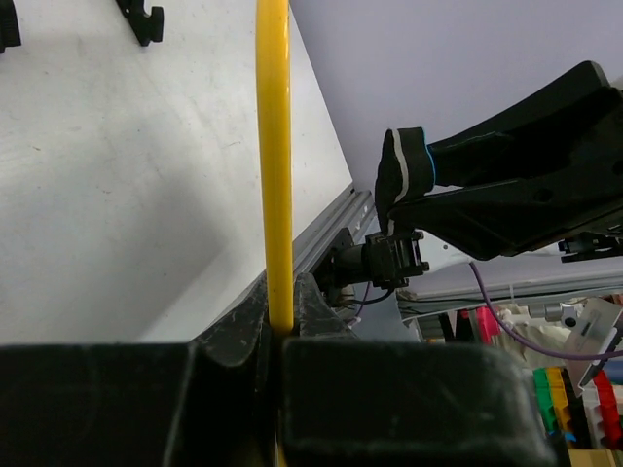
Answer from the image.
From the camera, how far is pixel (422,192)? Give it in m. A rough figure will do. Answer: I'd estimate 0.21 m.
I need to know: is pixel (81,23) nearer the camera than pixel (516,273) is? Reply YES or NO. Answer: YES.
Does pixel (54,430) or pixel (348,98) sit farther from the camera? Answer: Pixel (348,98) lies farther out.
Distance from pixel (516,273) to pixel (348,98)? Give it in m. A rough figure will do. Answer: approx 0.52 m
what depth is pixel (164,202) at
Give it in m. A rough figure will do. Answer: Close to 0.36 m.
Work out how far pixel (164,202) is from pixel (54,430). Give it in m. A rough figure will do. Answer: Around 0.36 m.
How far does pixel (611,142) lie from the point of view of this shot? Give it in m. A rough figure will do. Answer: Roughly 0.20 m.
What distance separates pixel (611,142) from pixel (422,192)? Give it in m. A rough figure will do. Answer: Straight line: 0.10 m.
